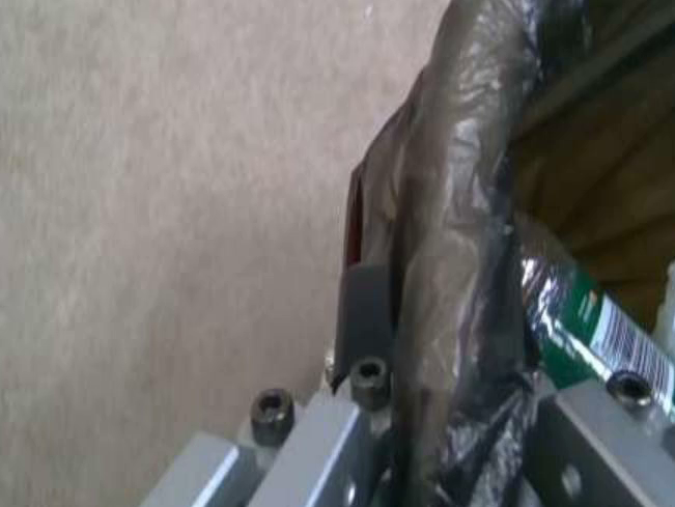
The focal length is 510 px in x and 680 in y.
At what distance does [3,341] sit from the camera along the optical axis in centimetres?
36.7

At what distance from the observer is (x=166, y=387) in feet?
1.253

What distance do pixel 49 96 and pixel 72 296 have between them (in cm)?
12.6

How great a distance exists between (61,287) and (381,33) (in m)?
0.323

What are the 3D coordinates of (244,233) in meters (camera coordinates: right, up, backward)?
(-0.075, 0.012, -0.419)

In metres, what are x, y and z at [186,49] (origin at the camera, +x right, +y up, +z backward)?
(-0.132, 0.134, -0.446)

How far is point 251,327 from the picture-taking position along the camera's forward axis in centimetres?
40.3

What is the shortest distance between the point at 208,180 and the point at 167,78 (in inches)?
3.09

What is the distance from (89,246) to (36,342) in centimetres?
6.2

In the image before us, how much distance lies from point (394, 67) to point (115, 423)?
0.330 metres

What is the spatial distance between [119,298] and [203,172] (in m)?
0.098

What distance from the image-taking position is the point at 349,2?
1.617 feet

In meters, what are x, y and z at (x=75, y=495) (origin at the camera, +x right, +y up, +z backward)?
(-0.177, -0.122, -0.355)

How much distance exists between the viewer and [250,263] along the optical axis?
16.33 inches

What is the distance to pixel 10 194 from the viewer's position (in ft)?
1.283

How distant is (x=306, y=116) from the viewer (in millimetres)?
455

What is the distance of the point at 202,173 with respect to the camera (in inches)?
16.70

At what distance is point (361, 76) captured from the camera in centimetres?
47.5
